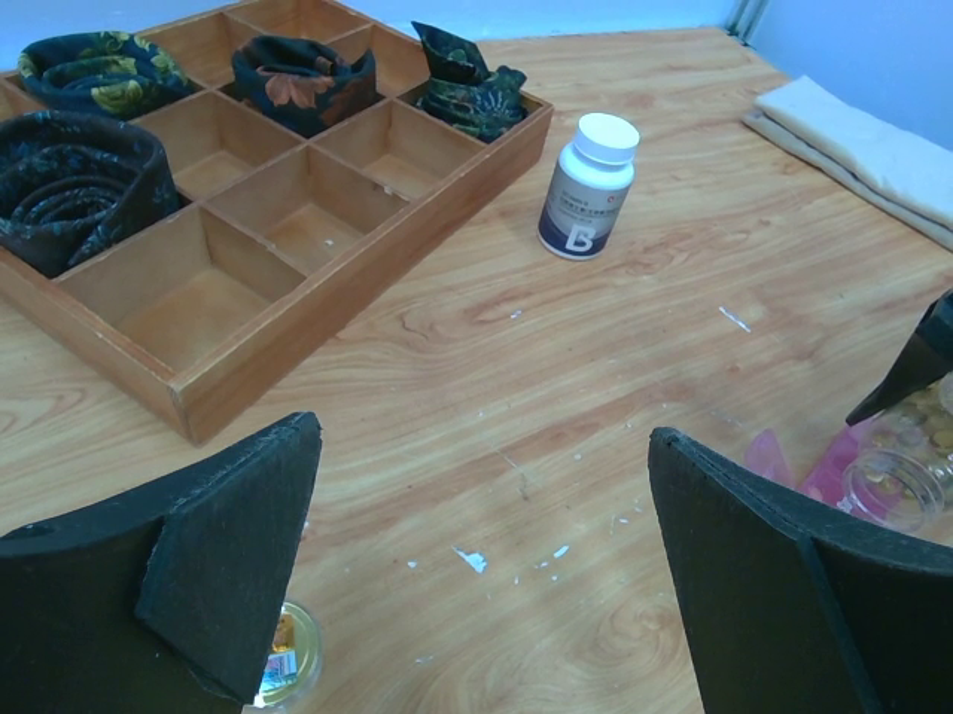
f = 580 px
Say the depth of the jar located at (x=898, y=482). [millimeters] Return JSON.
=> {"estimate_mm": 260}
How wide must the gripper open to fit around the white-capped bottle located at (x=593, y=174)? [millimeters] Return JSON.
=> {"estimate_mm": 48}
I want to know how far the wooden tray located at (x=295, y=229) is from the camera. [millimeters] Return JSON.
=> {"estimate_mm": 374}
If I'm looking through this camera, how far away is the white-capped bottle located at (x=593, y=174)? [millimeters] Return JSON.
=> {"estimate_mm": 359}
